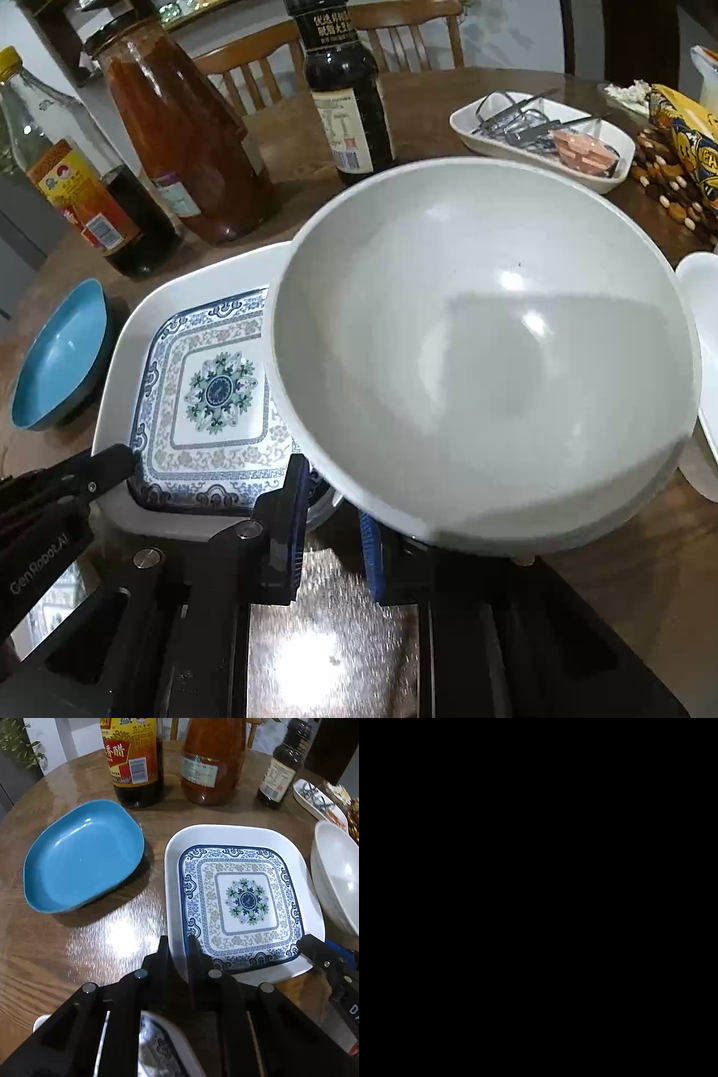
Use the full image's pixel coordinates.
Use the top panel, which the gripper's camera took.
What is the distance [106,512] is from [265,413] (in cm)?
9.9

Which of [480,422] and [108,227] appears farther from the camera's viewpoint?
[108,227]

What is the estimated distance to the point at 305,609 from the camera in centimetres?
10.4

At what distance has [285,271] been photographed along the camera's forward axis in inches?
4.19

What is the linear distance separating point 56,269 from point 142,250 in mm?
313

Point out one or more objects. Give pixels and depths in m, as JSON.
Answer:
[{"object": "bowl", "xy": [483, 354], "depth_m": 0.134}]

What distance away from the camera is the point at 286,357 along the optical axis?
0.10 metres

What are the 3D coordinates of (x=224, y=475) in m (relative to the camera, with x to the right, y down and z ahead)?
(-0.059, 0.051, 0.136)

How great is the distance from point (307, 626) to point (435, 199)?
0.595 feet

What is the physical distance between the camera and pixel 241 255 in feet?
0.59

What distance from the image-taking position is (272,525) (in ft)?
0.25

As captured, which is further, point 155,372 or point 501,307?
point 155,372

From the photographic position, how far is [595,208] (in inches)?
3.97

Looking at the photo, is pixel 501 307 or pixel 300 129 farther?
pixel 300 129

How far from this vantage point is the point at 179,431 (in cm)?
15.2

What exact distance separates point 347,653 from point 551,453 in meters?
0.10

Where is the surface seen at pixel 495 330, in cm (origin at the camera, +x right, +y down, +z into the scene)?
(5.8, -1.2, 13.7)

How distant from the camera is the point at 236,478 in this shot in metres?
0.13
